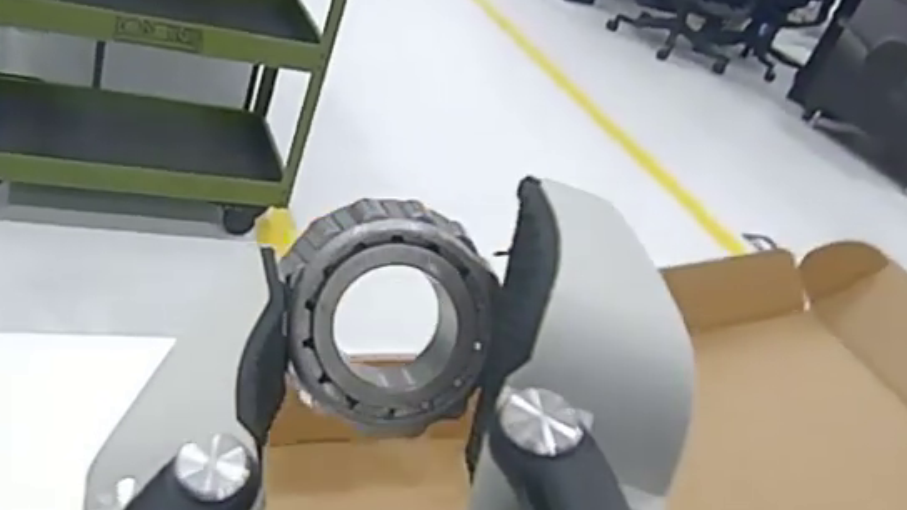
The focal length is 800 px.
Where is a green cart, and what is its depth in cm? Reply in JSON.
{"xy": [24, 134], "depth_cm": 151.3}
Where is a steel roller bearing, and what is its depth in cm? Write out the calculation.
Location: (365, 237)
Endpoints: (388, 200), (388, 434)
Size in pixels = 434 - 200 = 234 px
True size ≈ 3.6 cm
Distance = focal length × true size / size in pixels = 800 × 3.6 / 234 = 12.3 cm
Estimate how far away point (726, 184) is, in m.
2.419
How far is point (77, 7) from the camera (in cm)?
131.4
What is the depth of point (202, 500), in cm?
8.3
